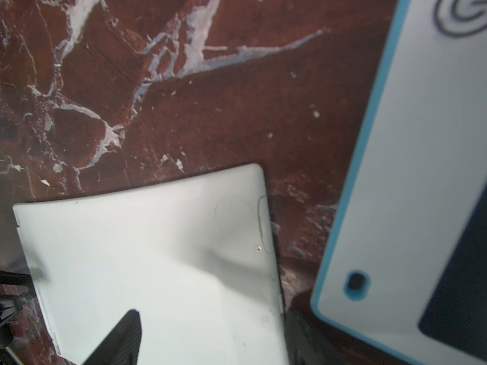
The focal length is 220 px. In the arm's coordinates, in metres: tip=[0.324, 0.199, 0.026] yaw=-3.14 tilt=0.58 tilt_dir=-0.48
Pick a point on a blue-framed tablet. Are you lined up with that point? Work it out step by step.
Blue-framed tablet: pixel (413, 171)
Going straight down, the gripper lands at: (228, 298)
Gap right in the picture ≈ 0.058 m
Gap up in the picture ≈ 0.062 m
Picture right, in the arm's axes = (cos(yaw), sin(yaw)) = (cos(-3.14), sin(-3.14)) = (-1.000, -0.002)
Picture up, in the arm's axes = (-sin(yaw), cos(yaw)) = (0.002, -1.000)
Move = gap right × picture right + gap up × picture up = 0.058 × (-1.000, -0.002) + 0.062 × (0.002, -1.000) = (-0.058, -0.062) m
Target = tip + move = (0.324, 0.199) + (-0.058, -0.062) = (0.266, 0.137) m
Length of the move = √((-0.058)² + (-0.062)²) = 0.085 m
Lined up (within 0.02 m)? 0.085 ≥ 0.02, so no
